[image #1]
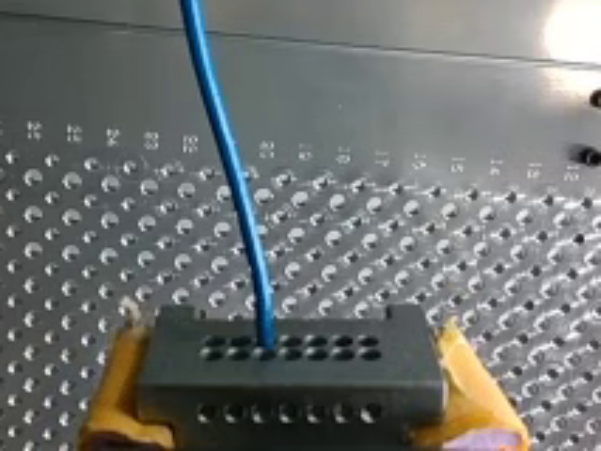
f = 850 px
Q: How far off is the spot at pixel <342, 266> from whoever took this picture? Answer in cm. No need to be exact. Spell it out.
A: Forty-six centimetres
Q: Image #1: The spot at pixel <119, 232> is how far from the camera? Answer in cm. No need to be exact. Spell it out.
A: Forty-five centimetres
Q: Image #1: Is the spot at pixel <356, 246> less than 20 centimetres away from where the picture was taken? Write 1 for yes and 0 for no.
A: 0
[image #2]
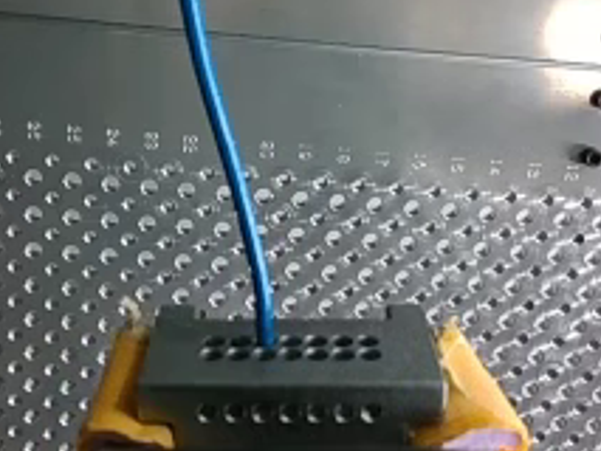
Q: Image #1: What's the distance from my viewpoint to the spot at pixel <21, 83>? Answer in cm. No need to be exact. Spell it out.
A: Forty-three centimetres
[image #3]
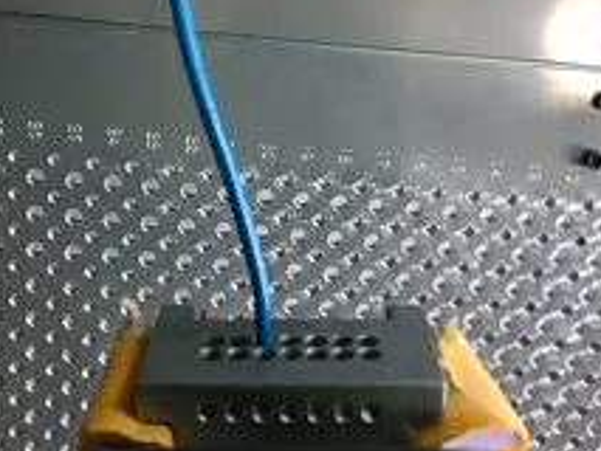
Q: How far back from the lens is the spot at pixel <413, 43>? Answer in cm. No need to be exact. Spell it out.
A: Forty-three centimetres
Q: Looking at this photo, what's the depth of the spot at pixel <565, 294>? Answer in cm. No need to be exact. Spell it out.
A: Forty-seven centimetres
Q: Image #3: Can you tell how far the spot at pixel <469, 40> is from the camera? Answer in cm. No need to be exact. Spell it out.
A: Forty-three centimetres
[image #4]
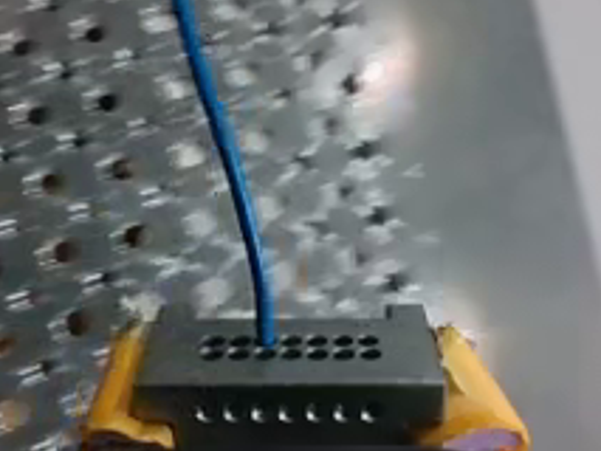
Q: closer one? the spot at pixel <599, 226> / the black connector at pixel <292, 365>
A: The black connector at pixel <292, 365>
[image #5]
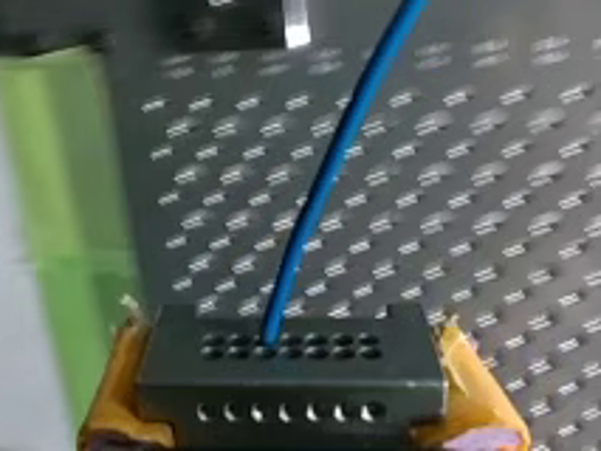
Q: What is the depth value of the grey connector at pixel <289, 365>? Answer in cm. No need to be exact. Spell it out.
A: Twelve centimetres
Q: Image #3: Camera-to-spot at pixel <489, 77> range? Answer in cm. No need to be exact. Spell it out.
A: Forty-three centimetres
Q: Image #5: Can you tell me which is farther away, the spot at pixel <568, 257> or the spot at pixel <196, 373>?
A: The spot at pixel <568, 257>
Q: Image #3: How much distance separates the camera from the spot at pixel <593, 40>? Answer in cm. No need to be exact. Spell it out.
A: Forty-three centimetres
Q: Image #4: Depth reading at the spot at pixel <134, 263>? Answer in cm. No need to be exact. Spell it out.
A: Twenty-three centimetres
